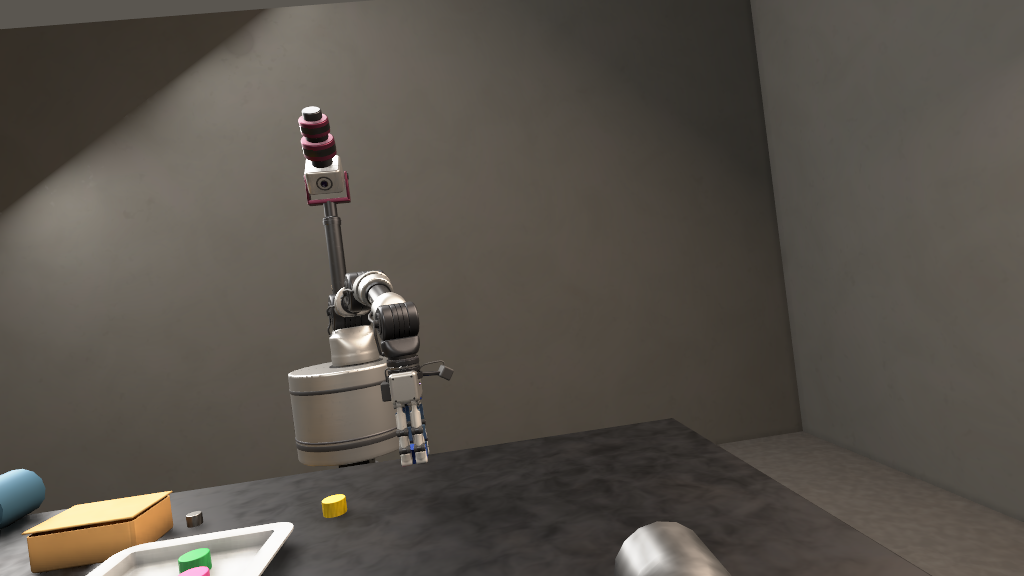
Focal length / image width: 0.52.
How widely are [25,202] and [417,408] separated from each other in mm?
3398

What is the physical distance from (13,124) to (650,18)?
3842mm

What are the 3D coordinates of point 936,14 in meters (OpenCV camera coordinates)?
(1.746, -1.125, 2.256)

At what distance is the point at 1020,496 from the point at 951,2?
1.973m

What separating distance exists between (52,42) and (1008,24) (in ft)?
15.209

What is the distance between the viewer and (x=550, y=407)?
341.7 cm

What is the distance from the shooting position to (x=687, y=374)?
3495 millimetres

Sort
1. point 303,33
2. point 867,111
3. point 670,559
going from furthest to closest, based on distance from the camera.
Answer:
point 303,33 > point 867,111 > point 670,559

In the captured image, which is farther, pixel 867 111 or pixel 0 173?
pixel 0 173

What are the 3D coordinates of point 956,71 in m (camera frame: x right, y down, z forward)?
(1.783, -0.869, 2.200)

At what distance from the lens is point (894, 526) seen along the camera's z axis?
2247mm

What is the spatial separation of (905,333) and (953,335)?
0.853ft

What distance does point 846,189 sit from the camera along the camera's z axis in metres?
2.895

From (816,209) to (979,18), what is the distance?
1.216 meters

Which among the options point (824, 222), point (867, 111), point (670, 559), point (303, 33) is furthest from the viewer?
point (303, 33)

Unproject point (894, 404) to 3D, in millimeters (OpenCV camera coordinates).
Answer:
(1917, 584, 2749)

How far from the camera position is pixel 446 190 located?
3369 mm

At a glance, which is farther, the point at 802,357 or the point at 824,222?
the point at 802,357

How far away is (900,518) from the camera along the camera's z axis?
7.560 ft

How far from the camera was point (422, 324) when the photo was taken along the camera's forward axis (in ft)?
10.996

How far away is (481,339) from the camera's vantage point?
3.382 meters

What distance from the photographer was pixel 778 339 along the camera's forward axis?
11.645 ft

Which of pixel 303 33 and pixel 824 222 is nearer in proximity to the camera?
pixel 824 222
